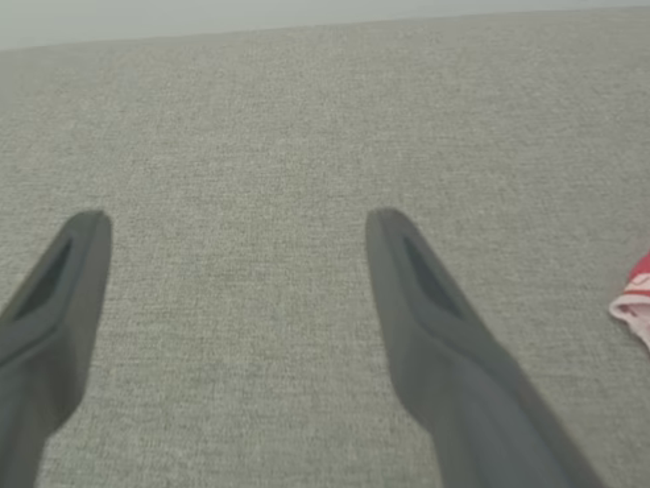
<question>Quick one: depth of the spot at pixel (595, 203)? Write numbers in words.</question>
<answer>twenty-seven centimetres</answer>
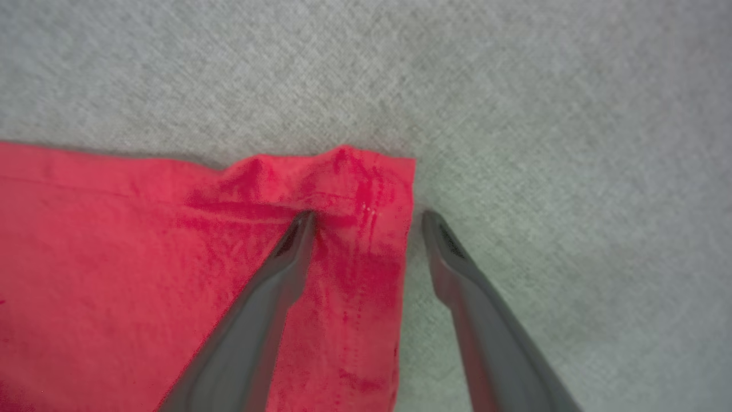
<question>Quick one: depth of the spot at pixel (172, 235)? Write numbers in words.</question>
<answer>nine centimetres</answer>
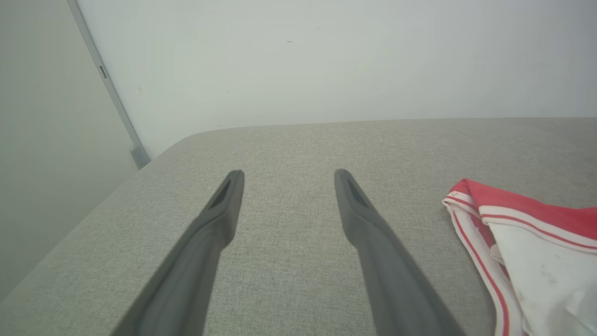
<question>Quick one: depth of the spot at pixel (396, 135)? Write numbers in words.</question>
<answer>forty-one centimetres</answer>
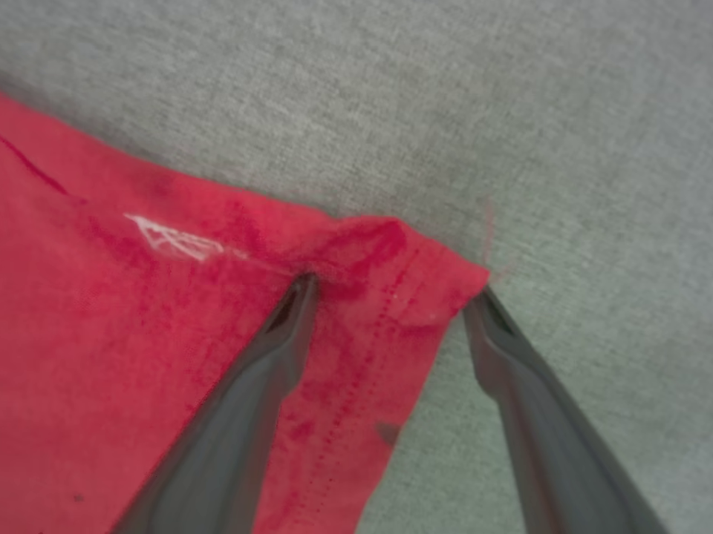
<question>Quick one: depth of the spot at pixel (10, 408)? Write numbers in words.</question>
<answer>ten centimetres</answer>
